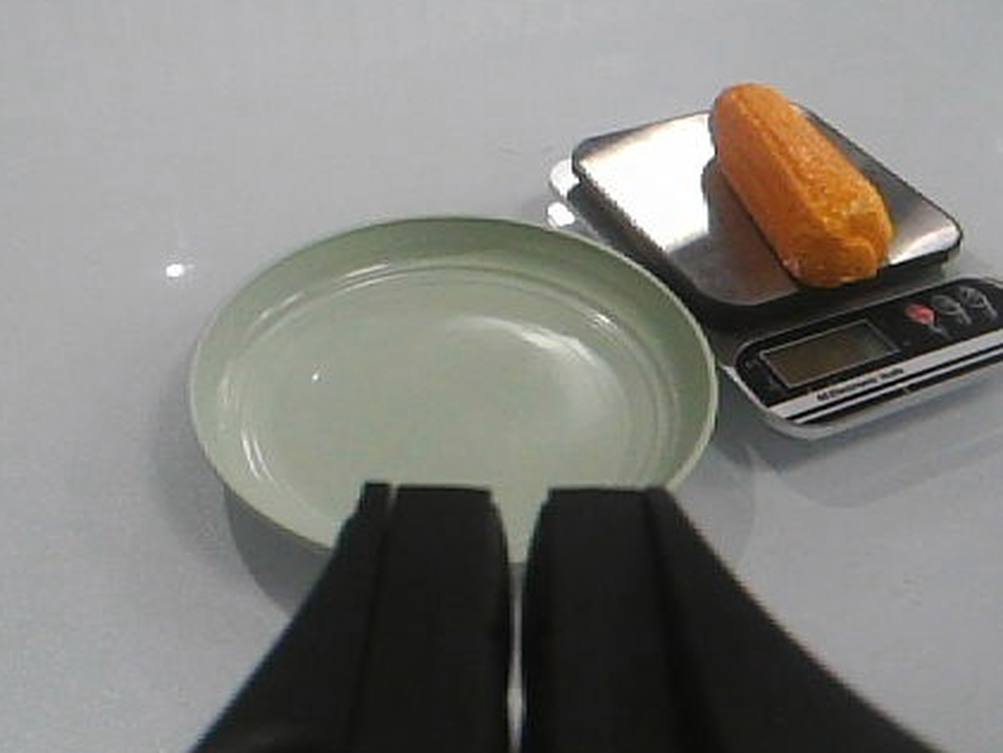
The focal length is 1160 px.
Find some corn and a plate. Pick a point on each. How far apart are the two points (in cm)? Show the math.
Corn: at (815, 208), depth ~ 45.7 cm
Plate: at (499, 356), depth ~ 47.8 cm
Offset in the image plane ~ 13.8 cm
Depth offset = 47.8 - 45.7 = 2.1 cm
Total distance = sqrt(offset in the image plane**2 + depth offset**2) = sqrt(13.8**2 + 2.1**2) = 14.0 cm
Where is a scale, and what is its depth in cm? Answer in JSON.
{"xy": [837, 358], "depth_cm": 46.3}
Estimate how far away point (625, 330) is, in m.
0.486
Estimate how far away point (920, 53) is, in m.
0.737
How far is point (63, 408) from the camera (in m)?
0.455
